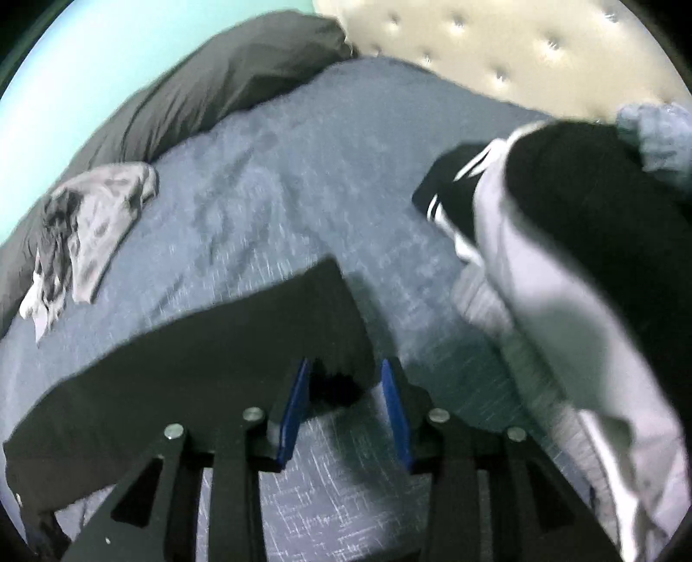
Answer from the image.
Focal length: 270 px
farther one between pixel (350, 368) and pixel (207, 143): Pixel (207, 143).
the cuff @ (341, 381) z-depth: 5.9 in.
depth of pixel (358, 484): 4.9 in.
additional distance pixel (169, 113) beyond pixel (462, 91): 2.7 in.
